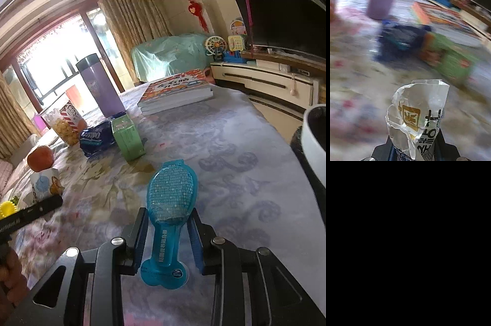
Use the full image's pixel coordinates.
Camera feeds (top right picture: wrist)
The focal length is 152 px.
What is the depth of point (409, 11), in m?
0.382
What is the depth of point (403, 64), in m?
0.213
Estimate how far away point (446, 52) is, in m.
0.208
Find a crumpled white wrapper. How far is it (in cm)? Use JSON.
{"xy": [417, 122], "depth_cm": 8.4}
